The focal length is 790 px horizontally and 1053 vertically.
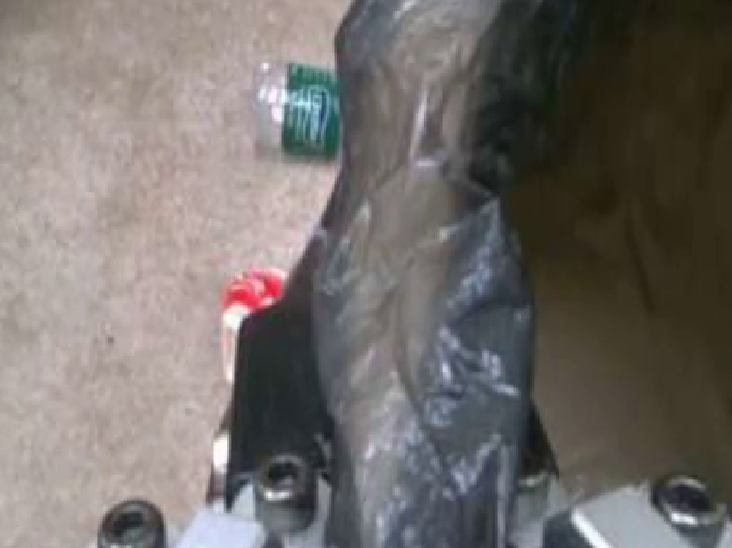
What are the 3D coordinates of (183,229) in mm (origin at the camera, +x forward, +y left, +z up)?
(738, 173, 31)

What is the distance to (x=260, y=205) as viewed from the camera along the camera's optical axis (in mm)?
755

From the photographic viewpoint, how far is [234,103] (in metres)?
0.83

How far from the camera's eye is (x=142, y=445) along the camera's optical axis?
623 mm

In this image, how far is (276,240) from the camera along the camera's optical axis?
28.79 inches

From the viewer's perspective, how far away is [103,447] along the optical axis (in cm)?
62.1

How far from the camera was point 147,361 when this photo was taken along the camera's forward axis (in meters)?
0.66

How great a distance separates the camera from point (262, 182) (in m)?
0.77

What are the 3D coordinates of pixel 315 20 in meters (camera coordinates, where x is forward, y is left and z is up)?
(0.898, 0.059, 0.214)

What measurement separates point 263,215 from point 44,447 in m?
0.25

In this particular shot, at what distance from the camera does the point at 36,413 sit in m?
0.63

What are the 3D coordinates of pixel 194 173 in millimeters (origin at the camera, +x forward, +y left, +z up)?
(776, 170, 74)

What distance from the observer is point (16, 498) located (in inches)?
23.41

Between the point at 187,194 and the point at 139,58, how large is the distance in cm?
16.9
